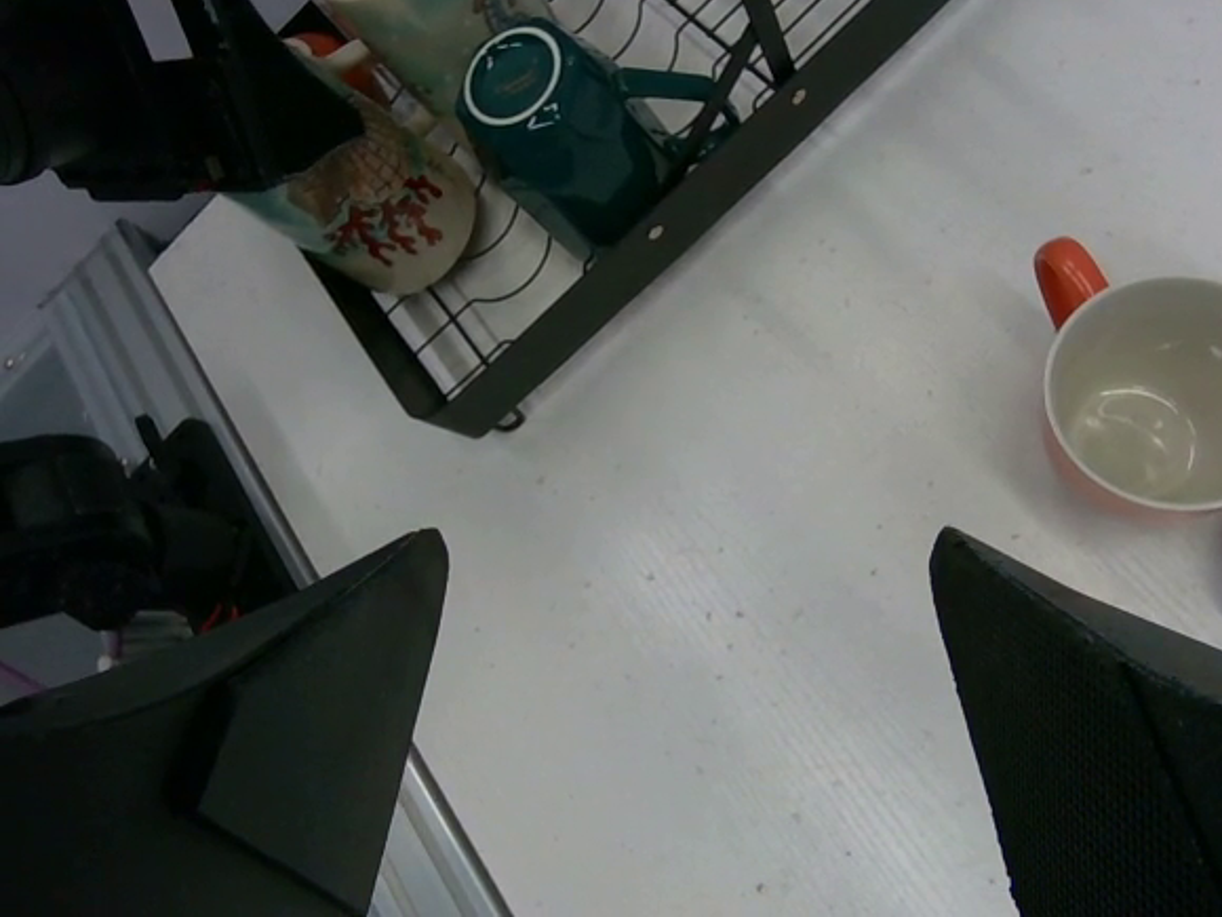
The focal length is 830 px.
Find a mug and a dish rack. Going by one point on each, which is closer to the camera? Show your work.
Mug: pixel (1183, 391), depth ≈ 33.3 cm
Dish rack: pixel (681, 9), depth ≈ 48.0 cm
Comparison: 33.3 < 48.0
Closer to the camera: mug
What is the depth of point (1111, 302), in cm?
28.9
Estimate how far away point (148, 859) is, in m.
0.068
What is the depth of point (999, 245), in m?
0.402
